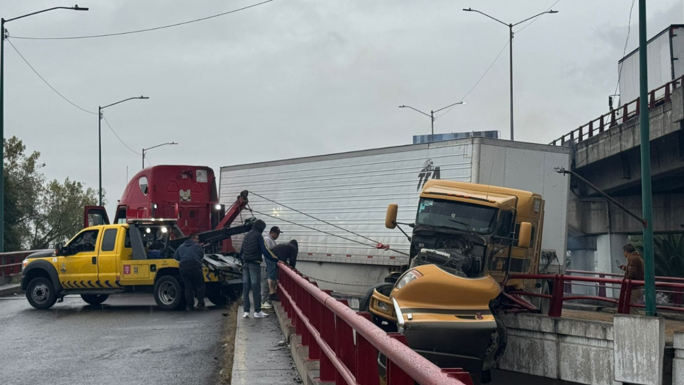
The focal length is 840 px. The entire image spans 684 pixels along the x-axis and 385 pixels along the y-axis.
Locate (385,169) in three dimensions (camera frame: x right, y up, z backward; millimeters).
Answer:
(1044, 553, -20328)

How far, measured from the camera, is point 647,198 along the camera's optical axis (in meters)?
15.9

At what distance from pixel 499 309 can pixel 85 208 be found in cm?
1486

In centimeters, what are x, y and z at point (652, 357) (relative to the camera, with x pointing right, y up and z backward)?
(476, -252, -1283)

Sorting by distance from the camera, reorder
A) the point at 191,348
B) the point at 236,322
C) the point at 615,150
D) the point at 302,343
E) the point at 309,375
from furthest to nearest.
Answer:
1. the point at 615,150
2. the point at 236,322
3. the point at 191,348
4. the point at 302,343
5. the point at 309,375

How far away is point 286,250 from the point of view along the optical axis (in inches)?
726

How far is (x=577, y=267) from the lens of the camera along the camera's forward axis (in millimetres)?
47438

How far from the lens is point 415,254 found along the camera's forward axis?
14.9 meters

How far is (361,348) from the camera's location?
5.07 meters

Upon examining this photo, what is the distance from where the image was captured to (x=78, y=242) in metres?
18.2

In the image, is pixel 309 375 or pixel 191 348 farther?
pixel 191 348

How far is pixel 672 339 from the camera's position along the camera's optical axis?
13.5 metres

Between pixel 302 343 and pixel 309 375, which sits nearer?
pixel 309 375

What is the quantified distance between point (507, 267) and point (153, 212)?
11918 mm

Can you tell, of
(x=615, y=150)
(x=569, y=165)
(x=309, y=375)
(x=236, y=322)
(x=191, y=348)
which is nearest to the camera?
(x=309, y=375)

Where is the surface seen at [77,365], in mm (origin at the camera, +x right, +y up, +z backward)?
(-3210, -2094, -10156)

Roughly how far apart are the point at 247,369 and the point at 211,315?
7367 millimetres

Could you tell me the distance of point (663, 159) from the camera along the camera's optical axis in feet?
92.4

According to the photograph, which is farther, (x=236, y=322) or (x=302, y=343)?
(x=236, y=322)

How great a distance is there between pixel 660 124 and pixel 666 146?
75.7 inches

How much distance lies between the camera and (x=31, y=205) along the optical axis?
188ft

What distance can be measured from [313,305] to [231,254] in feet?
40.3

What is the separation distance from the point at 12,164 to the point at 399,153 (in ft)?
145
